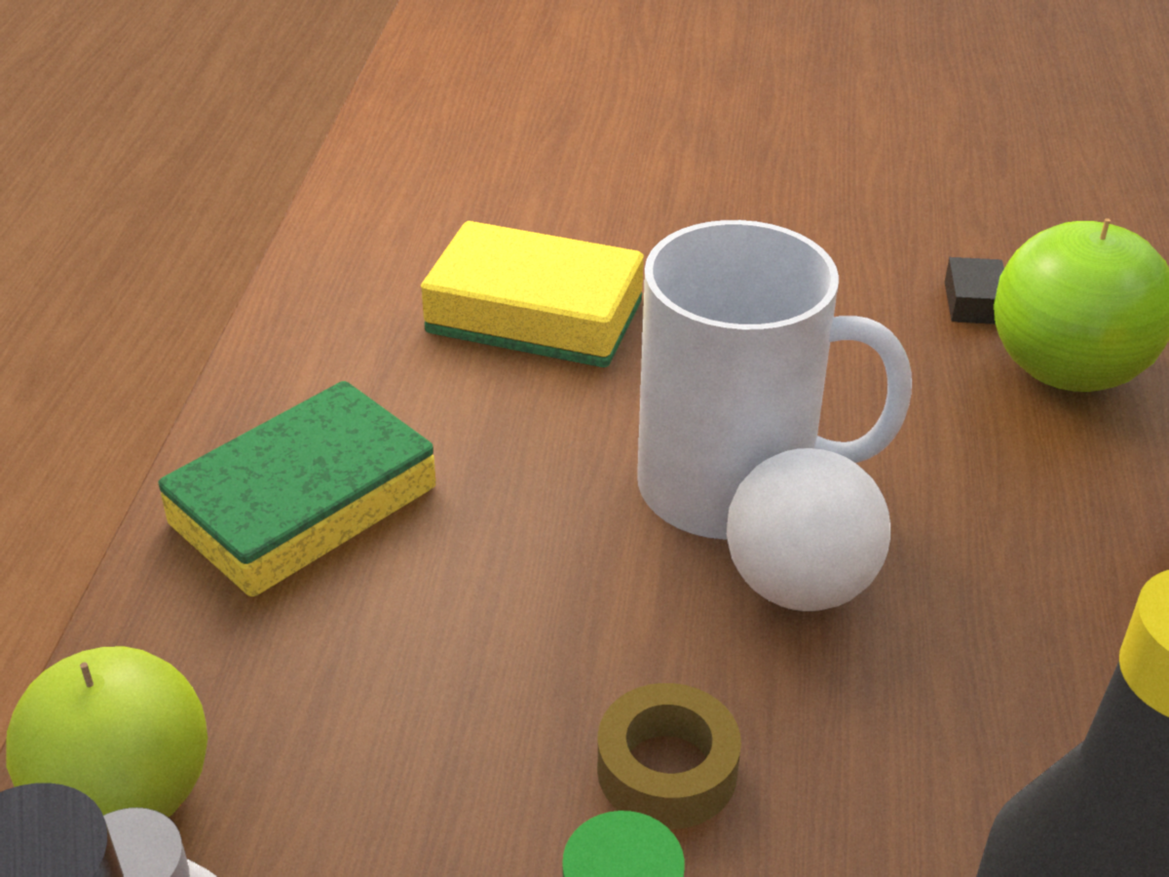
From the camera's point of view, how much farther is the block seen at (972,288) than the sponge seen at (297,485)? 0.13m
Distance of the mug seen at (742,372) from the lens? 0.60m
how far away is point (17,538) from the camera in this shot 1.61m
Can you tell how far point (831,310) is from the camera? 0.61m
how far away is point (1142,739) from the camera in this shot 0.32m
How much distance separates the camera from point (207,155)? 2.23m
